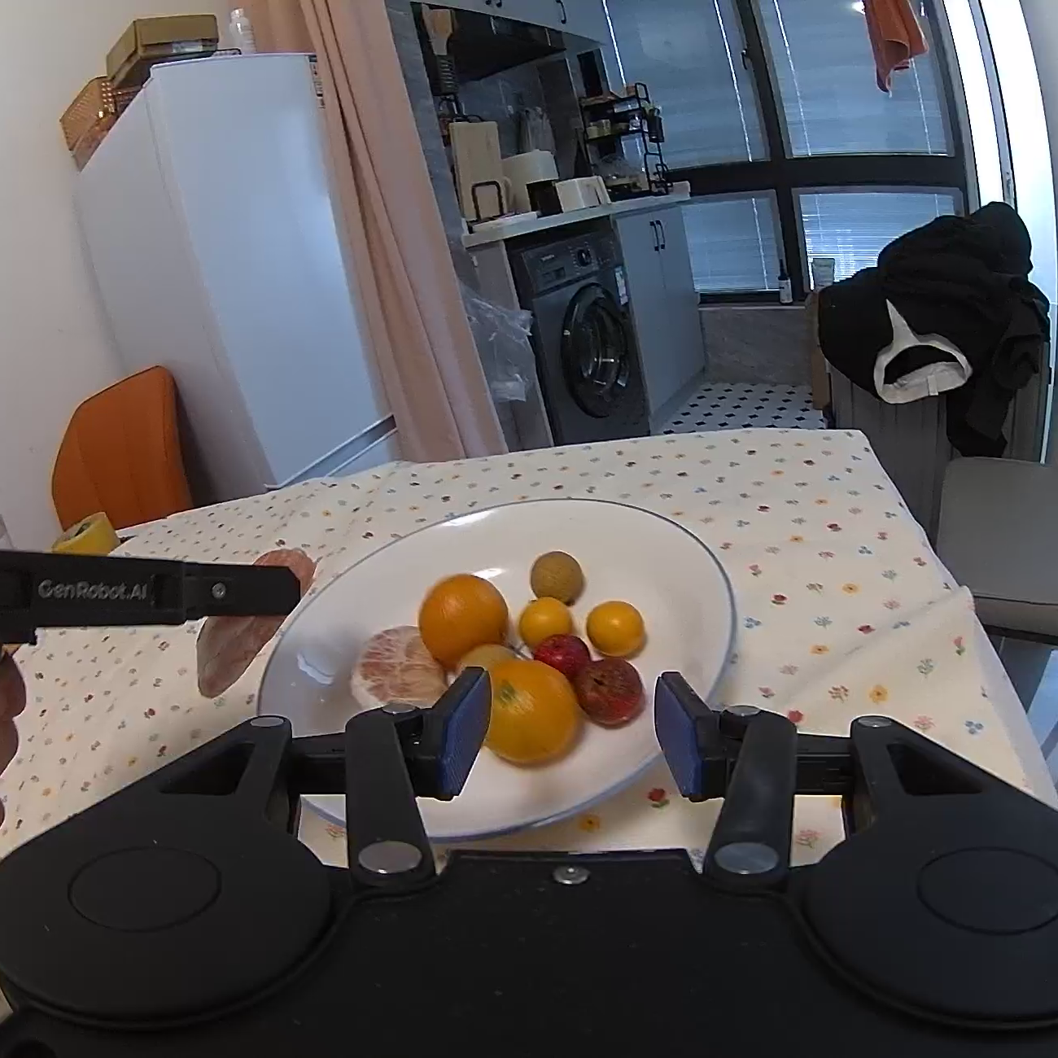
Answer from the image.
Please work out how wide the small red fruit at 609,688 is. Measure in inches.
1.0
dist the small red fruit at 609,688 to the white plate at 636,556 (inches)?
3.3
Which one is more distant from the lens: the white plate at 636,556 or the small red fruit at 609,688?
white plate
